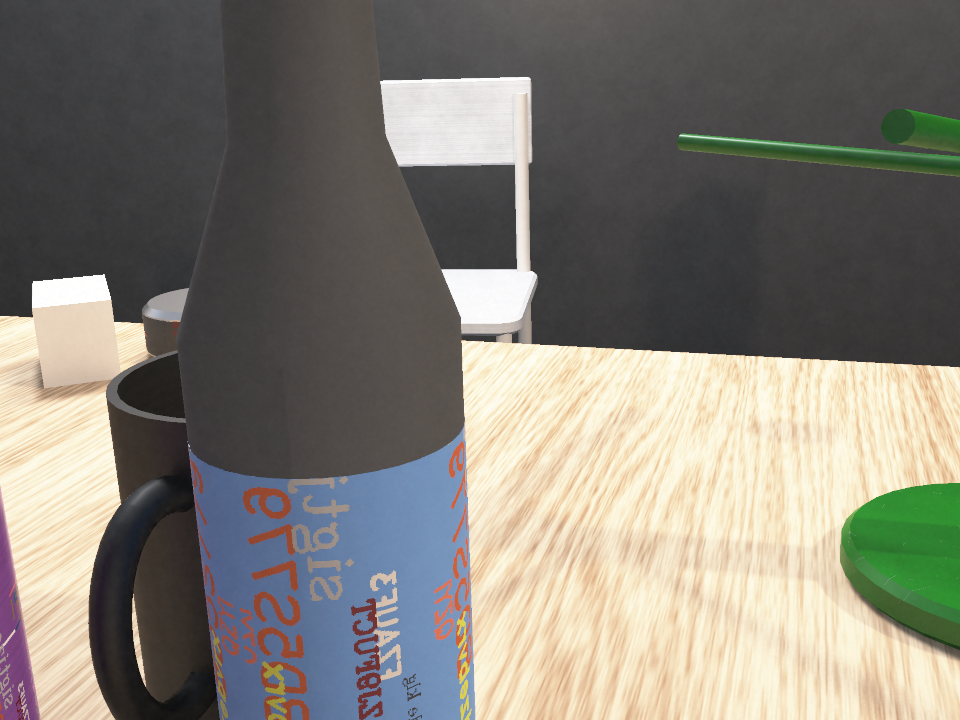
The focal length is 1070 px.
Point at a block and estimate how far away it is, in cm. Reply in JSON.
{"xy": [75, 330], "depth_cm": 64.6}
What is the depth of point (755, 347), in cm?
293.6
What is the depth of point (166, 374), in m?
0.33
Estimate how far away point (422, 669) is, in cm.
22.8
